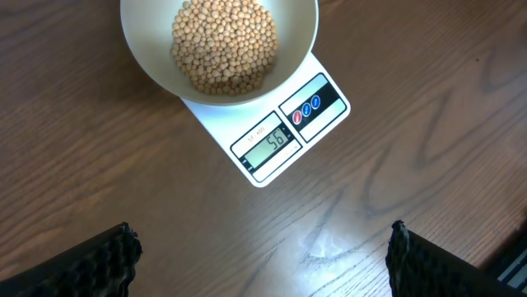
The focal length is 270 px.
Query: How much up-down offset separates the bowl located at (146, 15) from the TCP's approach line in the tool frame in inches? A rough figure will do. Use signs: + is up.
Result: +3
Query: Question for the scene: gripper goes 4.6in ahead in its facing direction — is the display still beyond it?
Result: yes
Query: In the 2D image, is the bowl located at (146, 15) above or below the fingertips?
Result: above
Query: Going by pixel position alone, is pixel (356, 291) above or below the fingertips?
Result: below
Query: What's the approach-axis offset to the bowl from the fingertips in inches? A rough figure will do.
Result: 8
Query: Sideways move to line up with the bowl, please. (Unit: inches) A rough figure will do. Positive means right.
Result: -4
